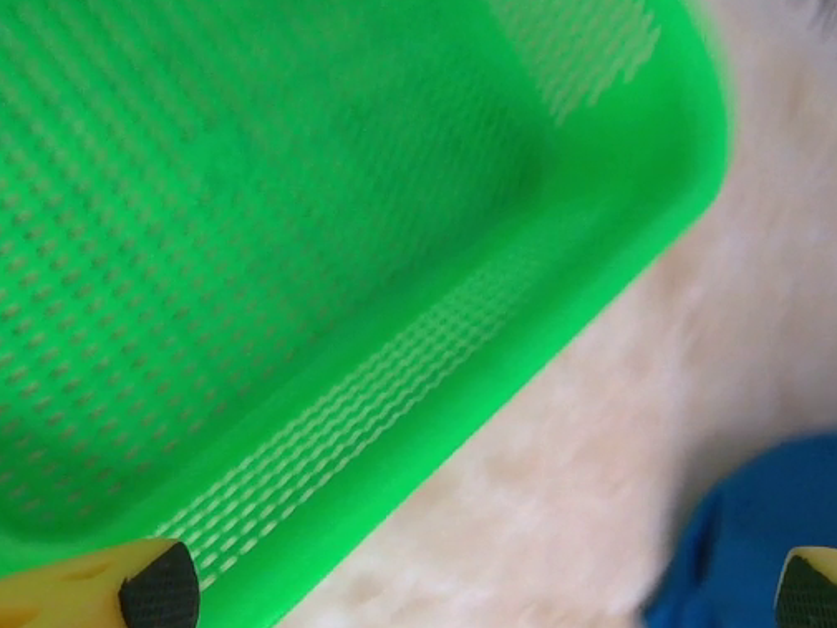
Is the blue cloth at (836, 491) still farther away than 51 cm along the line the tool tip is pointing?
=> no
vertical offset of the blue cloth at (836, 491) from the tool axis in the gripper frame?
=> 16.7 cm down
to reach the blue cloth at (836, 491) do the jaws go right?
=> yes
